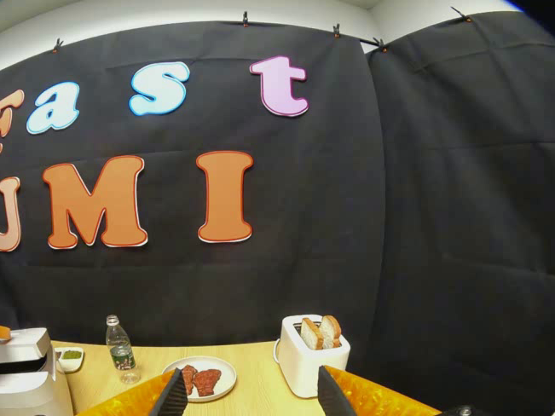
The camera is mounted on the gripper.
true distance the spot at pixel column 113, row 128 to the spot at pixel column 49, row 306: 73.5 cm
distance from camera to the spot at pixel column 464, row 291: 61.7 cm
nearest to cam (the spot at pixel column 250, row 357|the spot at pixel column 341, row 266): the spot at pixel column 250, row 357
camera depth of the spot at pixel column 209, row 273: 80.1 cm
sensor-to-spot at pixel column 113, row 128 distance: 70.6 cm
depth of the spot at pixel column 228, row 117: 79.8 cm
